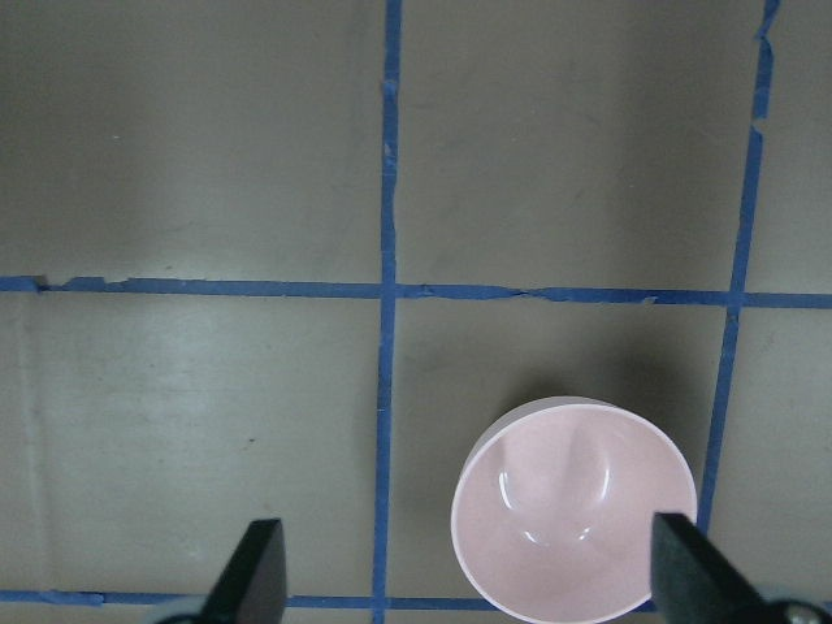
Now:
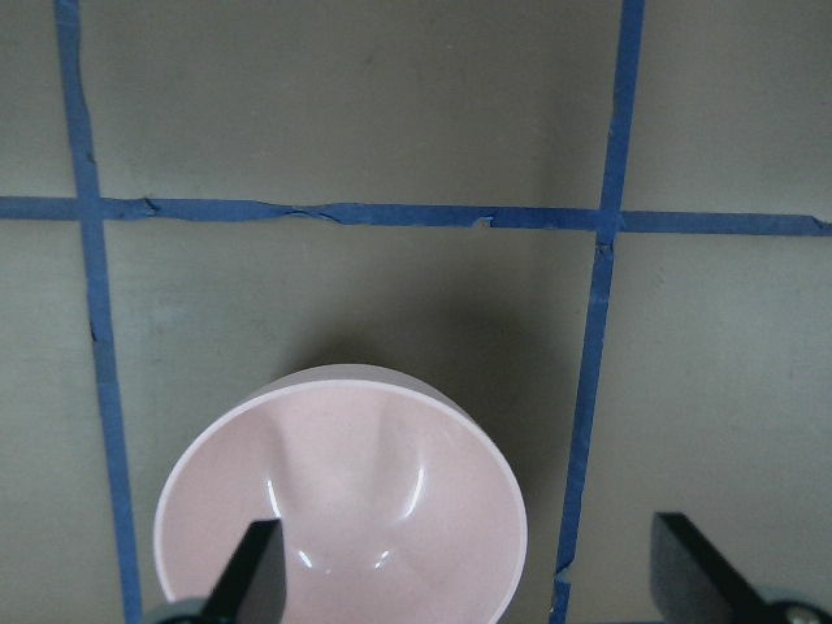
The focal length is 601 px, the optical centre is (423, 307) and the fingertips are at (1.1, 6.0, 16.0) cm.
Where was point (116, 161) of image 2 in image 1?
[409, 260]
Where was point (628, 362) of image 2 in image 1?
[748, 399]
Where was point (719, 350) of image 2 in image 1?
[814, 391]
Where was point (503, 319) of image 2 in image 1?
[660, 367]
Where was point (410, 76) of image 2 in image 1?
[604, 205]
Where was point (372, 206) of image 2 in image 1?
[574, 289]
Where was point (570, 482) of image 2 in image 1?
[704, 488]
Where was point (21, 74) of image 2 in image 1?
[356, 206]
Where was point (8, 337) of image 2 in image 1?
[324, 377]
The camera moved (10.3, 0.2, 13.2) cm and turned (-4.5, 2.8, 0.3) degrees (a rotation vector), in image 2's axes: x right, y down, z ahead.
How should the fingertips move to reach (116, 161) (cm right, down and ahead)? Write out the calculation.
In image 1: (409, 260)
Lens distortion: small
With the camera's turn undone = (409, 260) rotated by (4.5, -2.8, -0.3) degrees = (379, 212)
Shift in x = 379 − 116 = 263 px
Pixels from centre = 379 − 423 = -44 px
Depth = (focal length × move right − pixels from centre × move ahead) / shift = (601 × 10.3 − (-44) × 13.2) / 263 = (6190.3 − (-580.8)) / 263 = 6771.1 / 263 = 25.7 cm
Right of the camera = (x − centre x) × depth / focal length = (116 − 423) × 25.7 / 601 = -13.1 cm
Down from the camera = (y − centre y) × depth / focal length = (161 − 307) × 25.7 / 601 = -6.2 cm
From the fingertips = (right, down, depth) − fingertips = (-13.1, -6.2, 25.7) − (1.1, 6.0, 16.0) = (-14.2, -12.2, 9.7) cm
Between the fingers? no
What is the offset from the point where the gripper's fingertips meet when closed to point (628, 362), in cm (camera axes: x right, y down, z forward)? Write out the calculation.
In image 1: (748, 399)
Lens distortion: small
With the camera's turn undone = (748, 399) rotated by (4.5, -2.8, -0.3) degrees = (709, 348)
Shift in x = 709 − 628 = 81 px
Pixels from centre = 709 − 423 = 286 px
Depth = (focal length × move right − pixels from centre × move ahead) / shift = (601 × 10.3 − 286 × 13.2) / 81 = (6190.3 − 3775.2) / 81 = 2415.1 / 81 = 29.8 cm
Right of the camera = (x − centre x) × depth / focal length = (628 − 423) × 29.8 / 601 = 10.2 cm
Down from the camera = (y − centre y) × depth / focal length = (362 − 307) × 29.8 / 601 = 2.7 cm
From the fingertips = (right, down, depth) − fingertips = (10.2, 2.7, 29.8) − (1.1, 6.0, 16.0) = (9.1, -3.3, 13.8) cm
Between the fingers? no
